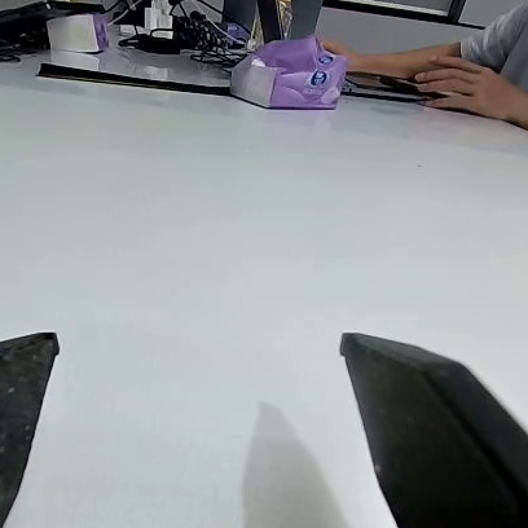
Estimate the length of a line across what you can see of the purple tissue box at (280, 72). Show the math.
Real size ~ 13.5 cm
Opposite edges: (233, 72), (344, 72)
Size in pixels = 344 - 233 = 111 px
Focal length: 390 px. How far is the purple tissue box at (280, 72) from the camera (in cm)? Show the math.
Distance from the camera = focal length * real size / size in pixels = 390 * 13.5 / 111 = 47.4 cm
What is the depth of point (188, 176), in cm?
24.6
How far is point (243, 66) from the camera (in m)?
0.47
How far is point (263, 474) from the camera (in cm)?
9.5
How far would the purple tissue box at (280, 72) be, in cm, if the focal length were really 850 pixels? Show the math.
Distance from the camera = focal length * real size / size in pixels = 850 * 13.5 / 111 = 103.4 cm
